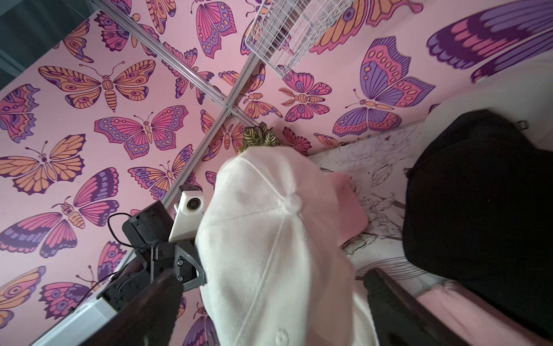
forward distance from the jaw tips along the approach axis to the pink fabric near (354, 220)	0.280 m.
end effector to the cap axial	0.011 m.
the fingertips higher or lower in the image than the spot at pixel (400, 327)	Higher.
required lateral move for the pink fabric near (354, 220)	Right.
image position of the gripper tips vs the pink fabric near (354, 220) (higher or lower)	Lower.
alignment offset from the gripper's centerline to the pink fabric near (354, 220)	0.182 m right and 0.200 m down.
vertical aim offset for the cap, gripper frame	0.028 m down.
